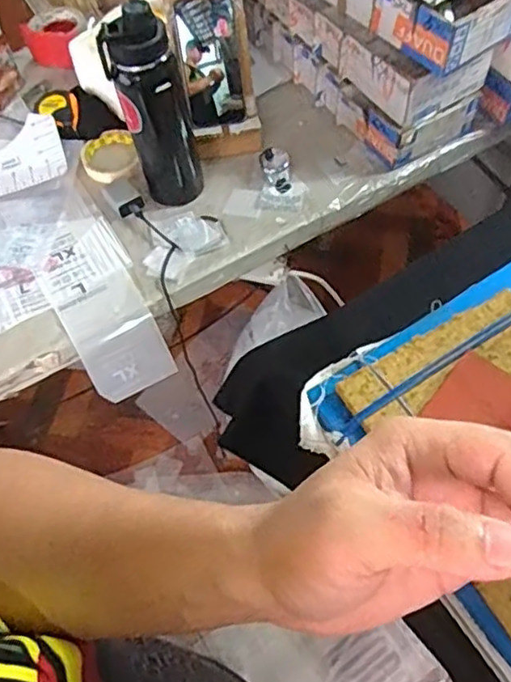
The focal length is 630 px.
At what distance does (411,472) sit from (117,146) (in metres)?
0.86

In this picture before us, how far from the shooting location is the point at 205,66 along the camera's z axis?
838mm

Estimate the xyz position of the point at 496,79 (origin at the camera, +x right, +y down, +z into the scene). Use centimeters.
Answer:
(34.5, -37.5, 85.1)

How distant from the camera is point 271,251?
2.812 ft

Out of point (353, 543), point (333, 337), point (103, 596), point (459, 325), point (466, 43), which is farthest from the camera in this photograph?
point (466, 43)

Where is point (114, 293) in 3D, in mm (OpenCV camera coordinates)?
(-177, -63, 805)

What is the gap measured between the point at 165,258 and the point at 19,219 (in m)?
0.23

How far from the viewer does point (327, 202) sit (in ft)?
2.83

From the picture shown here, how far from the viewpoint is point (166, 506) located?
0.30 metres

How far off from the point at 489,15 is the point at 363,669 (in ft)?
3.79

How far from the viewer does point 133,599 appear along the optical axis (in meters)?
0.29

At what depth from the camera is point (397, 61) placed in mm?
830

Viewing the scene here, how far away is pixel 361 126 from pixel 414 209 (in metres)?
1.06

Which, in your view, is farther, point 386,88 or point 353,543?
point 386,88

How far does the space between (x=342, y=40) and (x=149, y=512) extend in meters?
0.72

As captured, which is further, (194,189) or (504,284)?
(194,189)

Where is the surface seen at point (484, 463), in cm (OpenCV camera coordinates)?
(8.3, 4.3, 22.6)

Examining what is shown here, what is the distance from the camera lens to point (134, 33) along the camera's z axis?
0.67 metres

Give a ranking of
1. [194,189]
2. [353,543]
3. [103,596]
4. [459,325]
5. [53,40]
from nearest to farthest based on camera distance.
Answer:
1. [353,543]
2. [103,596]
3. [459,325]
4. [194,189]
5. [53,40]

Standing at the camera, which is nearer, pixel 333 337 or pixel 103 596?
pixel 103 596

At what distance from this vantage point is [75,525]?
309mm

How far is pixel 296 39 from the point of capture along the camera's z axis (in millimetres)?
939

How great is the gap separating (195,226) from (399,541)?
0.71 meters
